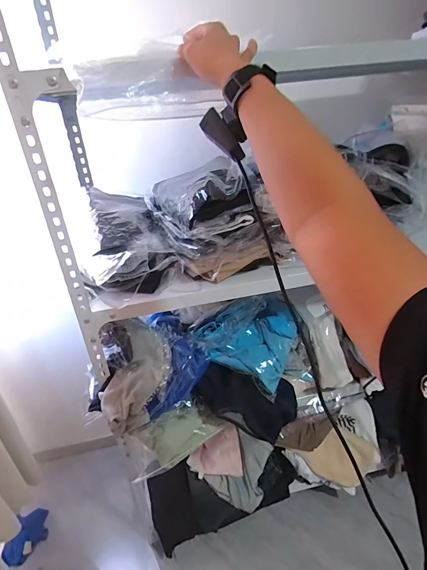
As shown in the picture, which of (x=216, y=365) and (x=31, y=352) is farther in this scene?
(x=31, y=352)

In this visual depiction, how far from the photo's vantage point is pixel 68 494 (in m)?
1.327

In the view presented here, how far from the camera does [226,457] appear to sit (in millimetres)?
1168

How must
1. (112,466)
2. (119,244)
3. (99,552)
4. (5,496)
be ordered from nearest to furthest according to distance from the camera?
(119,244)
(5,496)
(99,552)
(112,466)

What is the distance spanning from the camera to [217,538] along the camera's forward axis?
45.26 inches

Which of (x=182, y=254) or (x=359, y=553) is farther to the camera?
(x=359, y=553)

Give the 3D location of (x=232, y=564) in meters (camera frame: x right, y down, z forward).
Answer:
(0.063, 0.941, 1.095)

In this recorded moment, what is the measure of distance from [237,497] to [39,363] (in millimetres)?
887

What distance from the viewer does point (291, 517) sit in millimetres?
1172

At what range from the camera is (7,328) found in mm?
1205

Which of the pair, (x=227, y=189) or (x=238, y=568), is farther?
(x=238, y=568)

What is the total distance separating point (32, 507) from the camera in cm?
127.7

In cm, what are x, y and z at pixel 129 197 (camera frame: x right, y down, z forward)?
(-23.3, -24.2, 89.5)

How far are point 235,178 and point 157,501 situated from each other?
108.0cm

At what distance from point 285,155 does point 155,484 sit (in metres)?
1.183

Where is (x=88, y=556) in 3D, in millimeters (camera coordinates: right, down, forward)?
(-457, 993, 1187)

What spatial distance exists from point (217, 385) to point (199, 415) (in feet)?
0.309

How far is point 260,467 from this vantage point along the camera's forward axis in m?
1.152

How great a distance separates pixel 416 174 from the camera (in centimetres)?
82.7

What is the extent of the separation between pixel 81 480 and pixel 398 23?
1958 mm

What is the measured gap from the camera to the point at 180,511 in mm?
1103

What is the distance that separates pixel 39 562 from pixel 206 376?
1003 mm

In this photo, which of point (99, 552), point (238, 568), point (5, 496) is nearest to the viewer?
point (5, 496)
